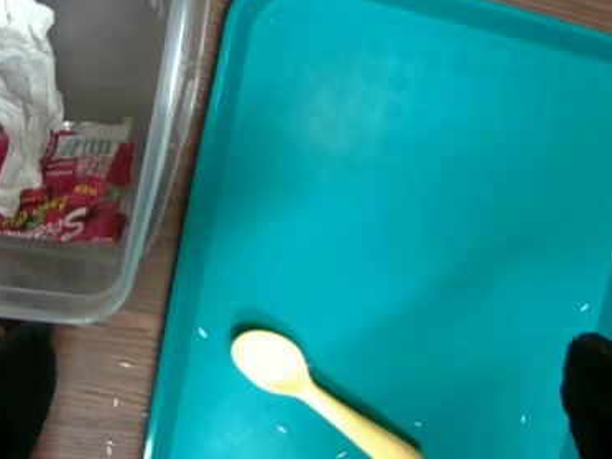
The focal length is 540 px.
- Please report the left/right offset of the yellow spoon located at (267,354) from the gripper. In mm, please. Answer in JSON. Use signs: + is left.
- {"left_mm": 26}
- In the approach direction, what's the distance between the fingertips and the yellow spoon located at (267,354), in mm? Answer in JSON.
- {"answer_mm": 168}
